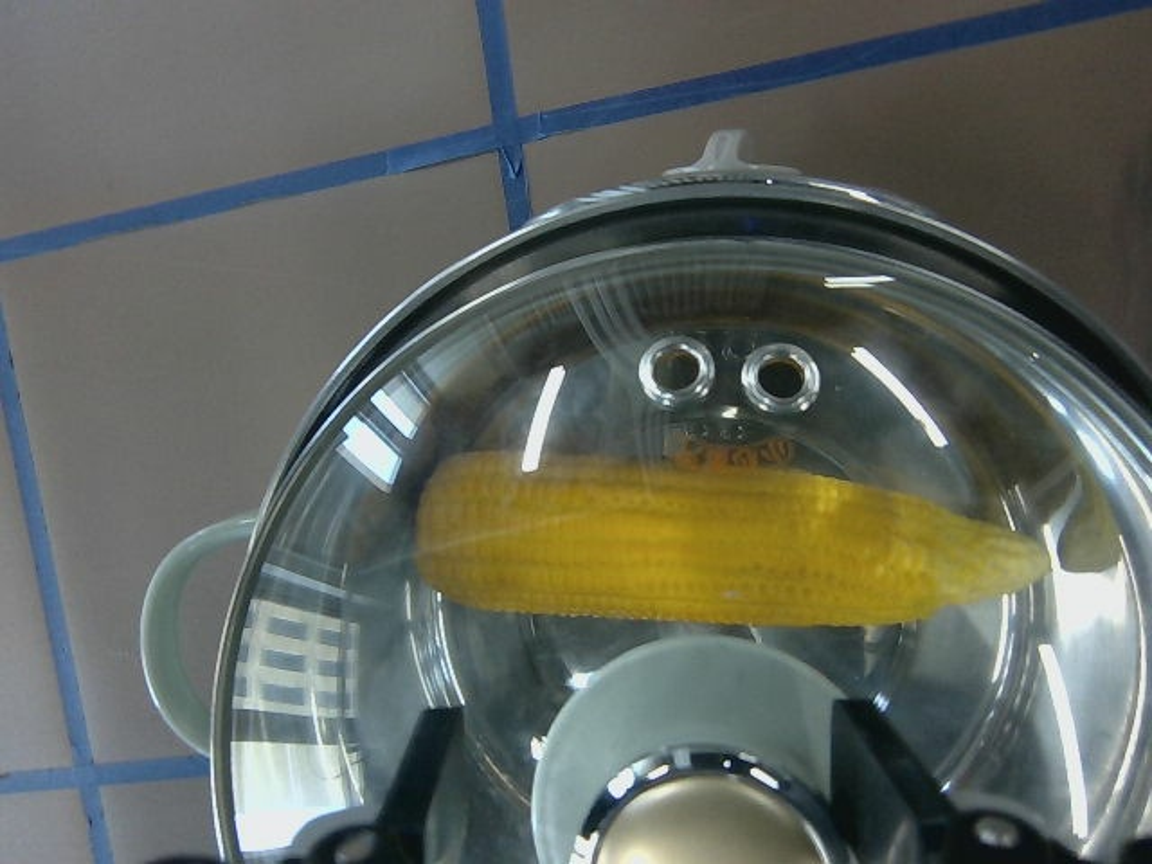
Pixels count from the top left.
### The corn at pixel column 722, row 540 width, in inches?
1.9

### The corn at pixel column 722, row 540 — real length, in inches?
7.0

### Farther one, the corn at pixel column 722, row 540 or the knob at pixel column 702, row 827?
corn

